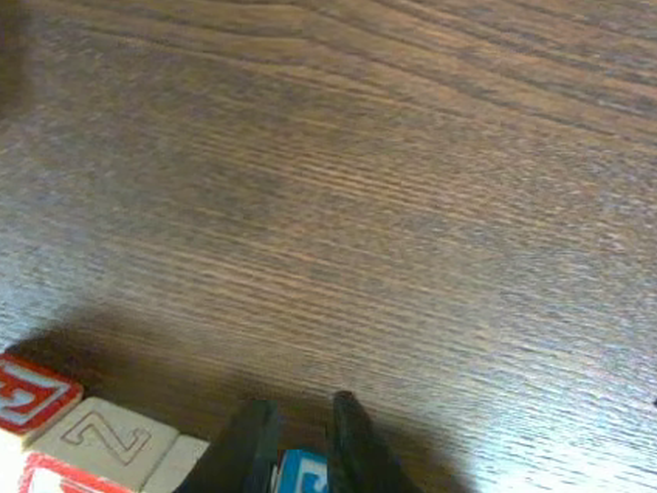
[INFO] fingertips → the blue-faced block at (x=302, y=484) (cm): 4.9
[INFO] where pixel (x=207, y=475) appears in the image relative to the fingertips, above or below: below
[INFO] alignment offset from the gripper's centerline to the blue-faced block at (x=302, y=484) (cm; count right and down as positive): [0.1, 4.5]
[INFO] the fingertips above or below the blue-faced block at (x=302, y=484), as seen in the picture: above
